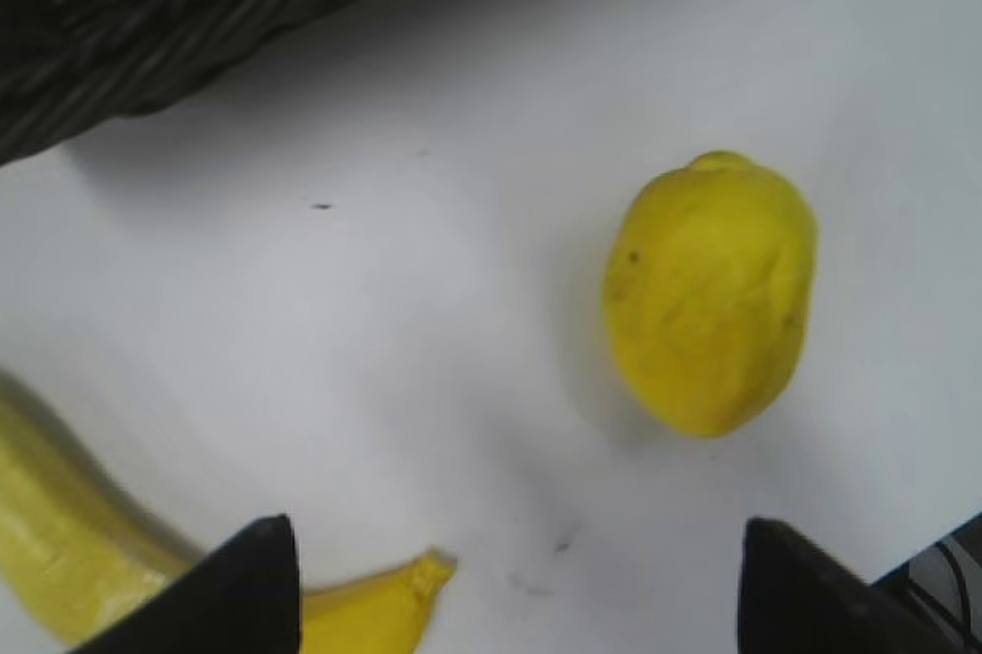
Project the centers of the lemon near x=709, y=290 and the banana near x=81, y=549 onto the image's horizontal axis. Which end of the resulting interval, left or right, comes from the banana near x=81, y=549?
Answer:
left
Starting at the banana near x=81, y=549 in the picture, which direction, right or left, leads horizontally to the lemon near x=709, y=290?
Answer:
right
